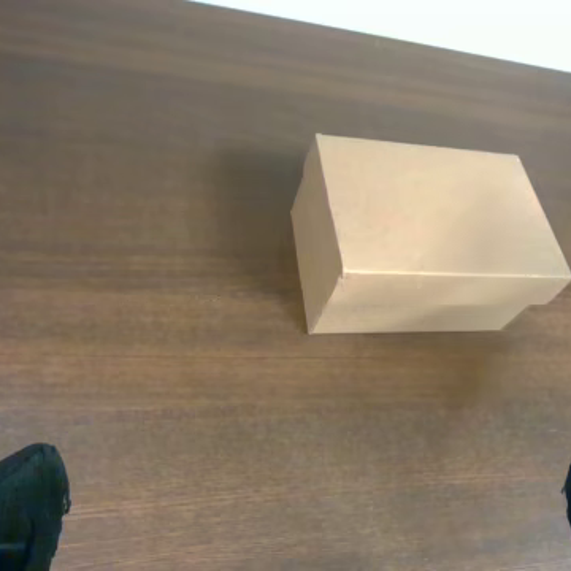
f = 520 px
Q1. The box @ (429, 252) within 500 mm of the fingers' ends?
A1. Yep

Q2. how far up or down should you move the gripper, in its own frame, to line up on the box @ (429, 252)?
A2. Down 74 mm

